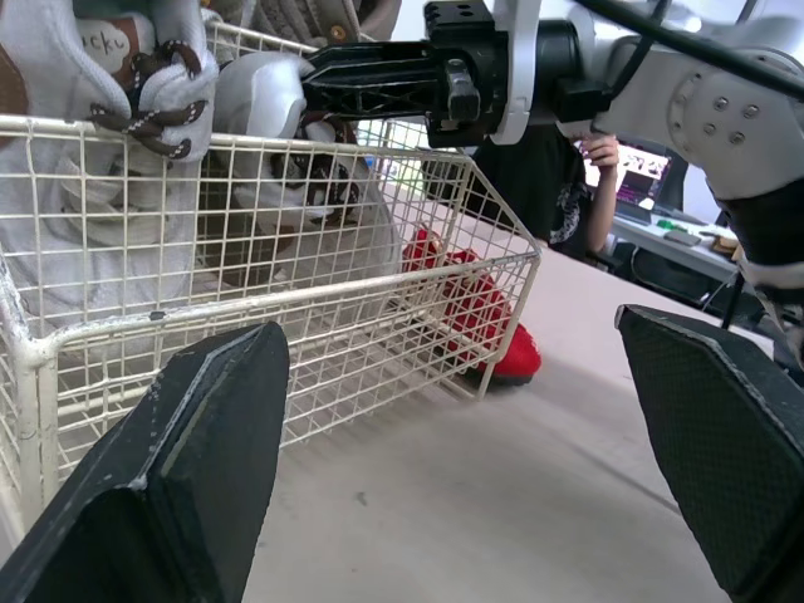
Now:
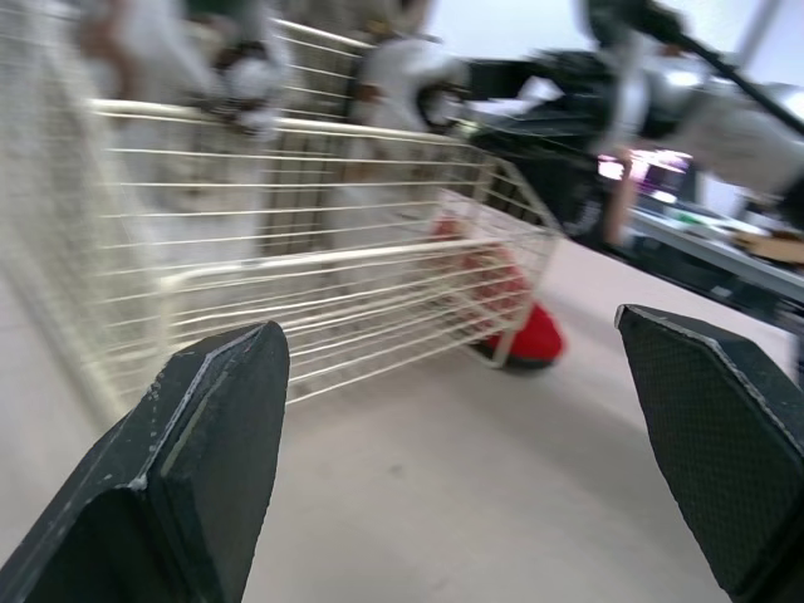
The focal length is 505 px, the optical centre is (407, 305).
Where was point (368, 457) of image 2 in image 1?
[325, 507]
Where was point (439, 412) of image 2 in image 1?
[407, 448]
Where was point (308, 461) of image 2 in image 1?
hidden
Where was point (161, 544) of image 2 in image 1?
on the gripper
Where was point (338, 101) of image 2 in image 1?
hidden
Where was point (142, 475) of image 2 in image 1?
on the gripper
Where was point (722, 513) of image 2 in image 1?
on the gripper
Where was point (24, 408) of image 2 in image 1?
out of view
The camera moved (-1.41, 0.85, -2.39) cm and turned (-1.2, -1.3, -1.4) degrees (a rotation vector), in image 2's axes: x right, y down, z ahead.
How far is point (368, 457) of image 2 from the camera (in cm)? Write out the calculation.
Same point in image 1: (325, 507)
Lens distortion: small
With the camera's turn undone = (325, 507) rotated by (1.2, 1.3, 1.4) degrees = (333, 492)
Disparity in x = 333 - 368 = -35 px
Pixels from centre = 333 - 407 = -74 px
Depth = (focal length * move right - pixels from centre * move ahead) / disparity = (505 * (-1.41) - (-74) * (-2.39)) / (-35) = (-712.05 - 176.86) / (-35) = -888.91 / (-35) = 25.4 cm
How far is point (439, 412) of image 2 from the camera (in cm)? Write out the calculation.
Same point in image 1: (407, 448)
Lens distortion: small
With the camera's turn undone = (407, 448) rotated by (1.2, 1.3, 1.4) degrees = (415, 437)
Disparity in y = 437 - 412 = 25 px
Pixels from centre = 437 - 305 = 132 px
Depth = (focal length * move down - pixels from centre * move ahead) / disparity = (505 * 0.85 - 132 * (-2.39)) / 25 = (429.25 - (-315.48)) / 25 = 744.73 / 25 = 29.8 cm
